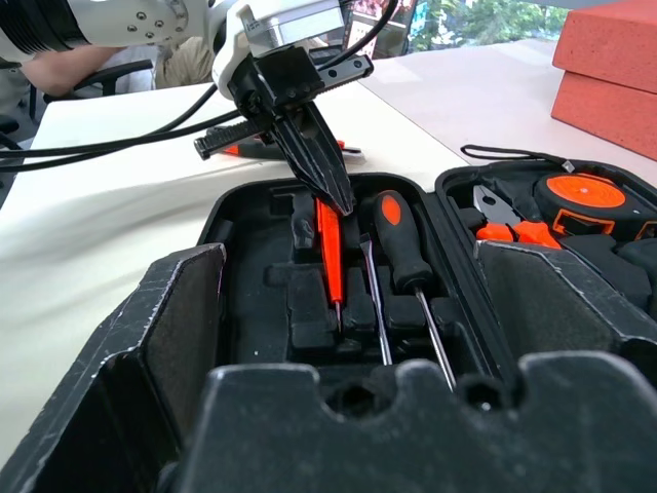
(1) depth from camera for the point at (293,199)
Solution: Estimated at 28.2 centimetres.
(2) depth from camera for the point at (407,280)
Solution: Estimated at 21.7 centimetres.
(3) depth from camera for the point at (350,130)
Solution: Estimated at 43.3 centimetres.
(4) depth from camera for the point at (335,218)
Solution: Estimated at 25.7 centimetres.
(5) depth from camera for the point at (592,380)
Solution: Estimated at 5.1 centimetres.
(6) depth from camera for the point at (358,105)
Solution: Estimated at 49.2 centimetres.
